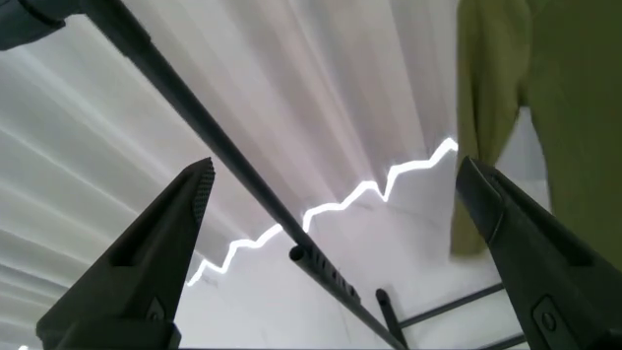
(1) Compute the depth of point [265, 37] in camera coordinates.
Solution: about 85.1 cm
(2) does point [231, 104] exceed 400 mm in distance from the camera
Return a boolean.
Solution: true
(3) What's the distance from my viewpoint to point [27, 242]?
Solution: about 109.1 cm
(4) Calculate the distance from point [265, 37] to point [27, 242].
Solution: about 107.8 cm
